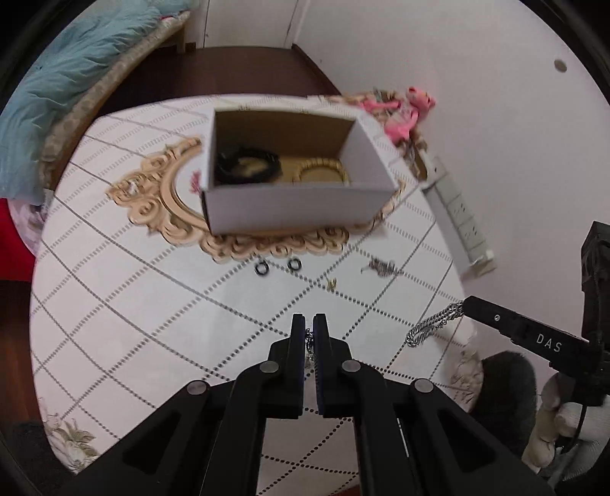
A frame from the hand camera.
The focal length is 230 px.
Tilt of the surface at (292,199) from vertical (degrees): 0 deg
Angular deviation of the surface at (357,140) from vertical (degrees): 2 deg
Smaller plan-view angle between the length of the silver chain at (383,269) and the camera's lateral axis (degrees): 7 deg
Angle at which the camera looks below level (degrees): 59 deg
